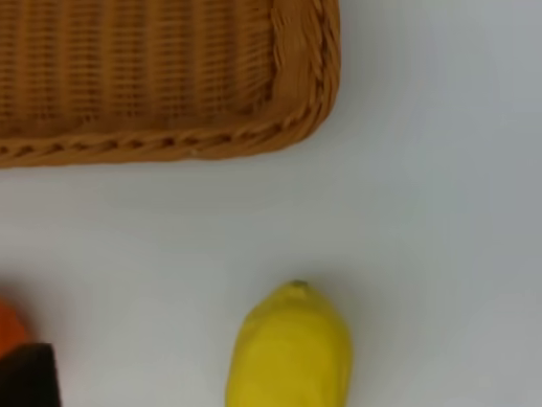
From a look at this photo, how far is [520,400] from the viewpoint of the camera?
31.9 cm

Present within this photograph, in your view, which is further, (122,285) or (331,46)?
(122,285)

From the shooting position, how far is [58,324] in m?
0.351

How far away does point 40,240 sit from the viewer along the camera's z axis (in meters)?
0.359

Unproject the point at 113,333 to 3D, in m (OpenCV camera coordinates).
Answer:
(-0.086, 0.071, 0.347)

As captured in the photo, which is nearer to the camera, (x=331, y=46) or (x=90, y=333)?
(x=331, y=46)

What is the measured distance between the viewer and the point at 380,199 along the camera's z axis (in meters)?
0.343

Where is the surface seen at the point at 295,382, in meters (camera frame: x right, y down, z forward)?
(0.011, 0.079, 0.277)

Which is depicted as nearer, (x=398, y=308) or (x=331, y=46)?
(x=331, y=46)

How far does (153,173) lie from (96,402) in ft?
0.419

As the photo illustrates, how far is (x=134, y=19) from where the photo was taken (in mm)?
361

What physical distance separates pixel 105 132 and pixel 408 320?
0.181 m

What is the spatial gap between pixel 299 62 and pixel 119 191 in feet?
0.416

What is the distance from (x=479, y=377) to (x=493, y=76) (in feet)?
0.530

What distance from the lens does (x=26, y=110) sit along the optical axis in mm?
356

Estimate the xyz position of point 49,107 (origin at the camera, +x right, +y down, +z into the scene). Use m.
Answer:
(-0.122, -0.053, 0.356)

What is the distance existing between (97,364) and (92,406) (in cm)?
2.2

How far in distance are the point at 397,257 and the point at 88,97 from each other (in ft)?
0.622

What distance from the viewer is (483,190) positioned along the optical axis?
1.107 ft

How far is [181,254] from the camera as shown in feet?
1.146

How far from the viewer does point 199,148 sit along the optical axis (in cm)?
28.8
